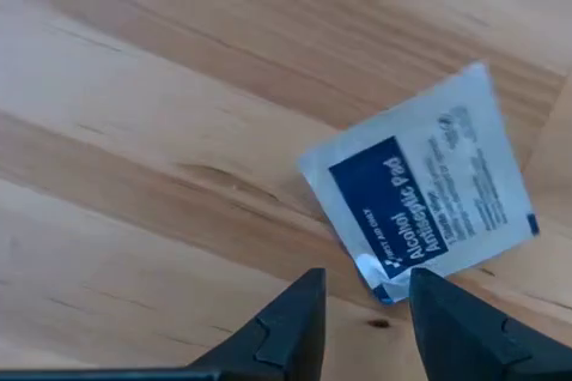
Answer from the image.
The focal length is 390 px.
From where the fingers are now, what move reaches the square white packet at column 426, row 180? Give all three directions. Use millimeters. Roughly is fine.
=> 14 right / 28 up / 8 forward
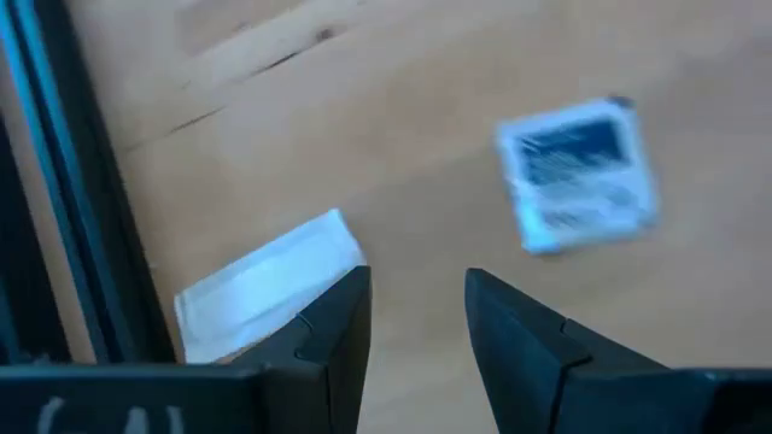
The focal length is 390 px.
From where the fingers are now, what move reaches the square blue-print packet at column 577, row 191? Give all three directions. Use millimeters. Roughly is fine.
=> 72 right / 10 up / 68 forward
